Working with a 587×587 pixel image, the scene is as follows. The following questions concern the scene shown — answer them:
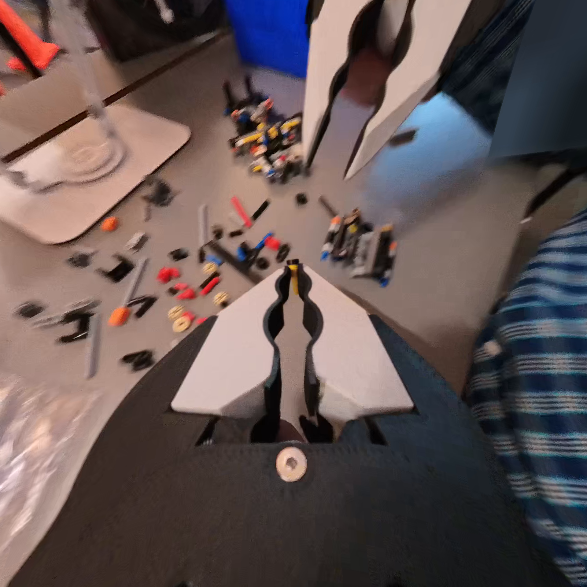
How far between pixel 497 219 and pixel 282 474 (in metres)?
0.332

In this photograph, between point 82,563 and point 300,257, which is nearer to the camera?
point 82,563

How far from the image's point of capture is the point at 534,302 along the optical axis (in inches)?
6.16

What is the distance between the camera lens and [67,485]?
17.0 cm

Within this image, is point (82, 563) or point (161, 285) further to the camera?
point (161, 285)

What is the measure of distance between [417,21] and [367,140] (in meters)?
0.056

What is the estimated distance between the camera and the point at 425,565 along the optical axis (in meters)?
0.038

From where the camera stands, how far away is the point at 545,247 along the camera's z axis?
19.2cm

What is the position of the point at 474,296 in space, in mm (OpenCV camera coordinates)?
(167, 3, 227)

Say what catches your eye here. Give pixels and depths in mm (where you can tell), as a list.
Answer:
- small yellow pin (294, 279)
- grey counter (429, 286): 233 mm
- part-built assembly (362, 244): 234 mm

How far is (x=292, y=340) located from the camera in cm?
21.3

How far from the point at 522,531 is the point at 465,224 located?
287 millimetres

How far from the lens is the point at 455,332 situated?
0.700ft

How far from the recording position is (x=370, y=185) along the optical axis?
11.51 inches

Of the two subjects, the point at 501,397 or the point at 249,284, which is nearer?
the point at 501,397

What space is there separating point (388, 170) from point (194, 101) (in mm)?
314

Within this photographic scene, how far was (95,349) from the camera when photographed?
0.212 metres

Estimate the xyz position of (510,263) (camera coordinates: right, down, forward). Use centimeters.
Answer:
(22.2, -3.1, 25.2)
